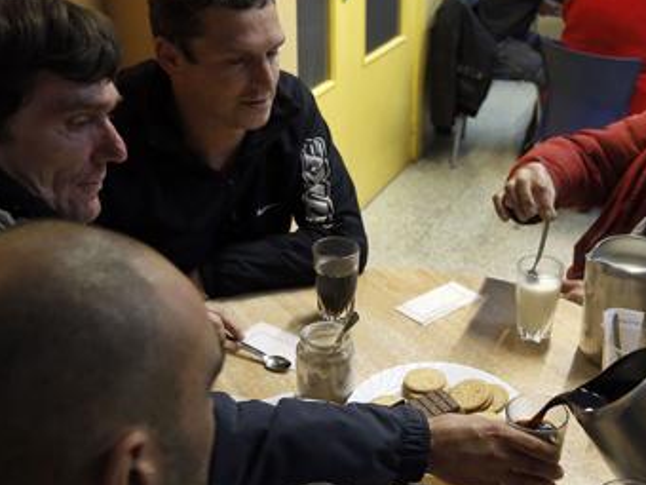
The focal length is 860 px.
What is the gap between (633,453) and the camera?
41.1 inches

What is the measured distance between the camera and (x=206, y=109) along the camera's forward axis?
6.35 ft

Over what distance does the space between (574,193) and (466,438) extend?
1.07 m

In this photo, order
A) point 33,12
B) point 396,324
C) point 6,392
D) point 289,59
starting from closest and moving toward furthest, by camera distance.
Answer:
point 6,392, point 33,12, point 396,324, point 289,59

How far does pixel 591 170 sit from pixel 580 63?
4.66 ft

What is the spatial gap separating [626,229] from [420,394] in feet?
2.95

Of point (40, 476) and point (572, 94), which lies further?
point (572, 94)

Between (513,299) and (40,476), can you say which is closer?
(40,476)

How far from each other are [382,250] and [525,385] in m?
2.34

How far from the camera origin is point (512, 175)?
1955mm

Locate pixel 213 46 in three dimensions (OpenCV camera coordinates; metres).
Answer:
(-0.23, -0.42, 1.87)

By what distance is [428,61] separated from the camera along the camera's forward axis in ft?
15.2

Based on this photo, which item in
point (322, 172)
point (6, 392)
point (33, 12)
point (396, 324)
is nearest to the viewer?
point (6, 392)

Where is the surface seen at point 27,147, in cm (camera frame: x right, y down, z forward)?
(-45, -15, 138)

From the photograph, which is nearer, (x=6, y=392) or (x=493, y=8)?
(x=6, y=392)

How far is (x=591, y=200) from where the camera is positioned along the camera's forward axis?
6.92 feet

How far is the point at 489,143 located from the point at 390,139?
0.81m

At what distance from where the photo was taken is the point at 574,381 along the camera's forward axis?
1.44 meters

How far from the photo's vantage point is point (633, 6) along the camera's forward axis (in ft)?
11.5

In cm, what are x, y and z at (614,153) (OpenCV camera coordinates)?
(73, -23, 212)

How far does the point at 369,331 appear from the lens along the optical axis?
63.0 inches

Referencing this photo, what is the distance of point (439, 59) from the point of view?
4543 millimetres

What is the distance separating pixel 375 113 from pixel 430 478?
310cm
